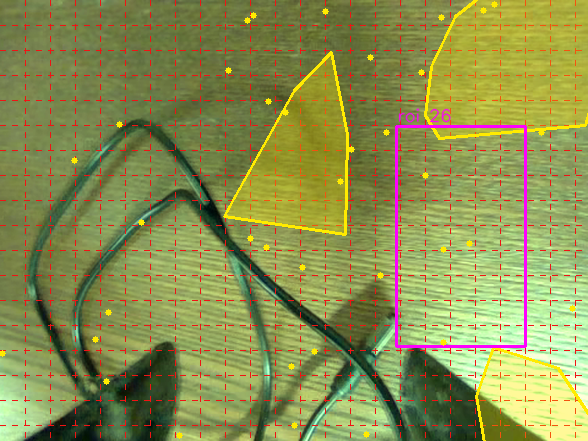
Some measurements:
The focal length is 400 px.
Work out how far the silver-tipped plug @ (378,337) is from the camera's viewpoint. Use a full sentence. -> Measured from the camera, the silver-tipped plug @ (378,337) is 0.142 meters away.
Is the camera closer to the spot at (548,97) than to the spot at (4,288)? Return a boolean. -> true
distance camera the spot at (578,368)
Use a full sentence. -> Seen from the camera, the spot at (578,368) lies at a depth of 0.127 meters.
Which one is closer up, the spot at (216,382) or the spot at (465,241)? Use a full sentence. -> For the spot at (216,382) versus the spot at (465,241), closer to the camera is the spot at (465,241).
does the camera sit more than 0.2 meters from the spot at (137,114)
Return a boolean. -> false
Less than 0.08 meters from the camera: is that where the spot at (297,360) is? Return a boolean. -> false
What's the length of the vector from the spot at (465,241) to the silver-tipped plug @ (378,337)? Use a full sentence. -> Measured point to point, the spot at (465,241) and the silver-tipped plug @ (378,337) are 0.045 meters apart.
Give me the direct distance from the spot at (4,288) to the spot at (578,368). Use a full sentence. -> As the crow flies, the spot at (4,288) to the spot at (578,368) is 0.237 meters.
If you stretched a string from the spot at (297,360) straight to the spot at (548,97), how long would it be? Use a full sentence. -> The segment joining the spot at (297,360) and the spot at (548,97) has a length of 0.123 meters.
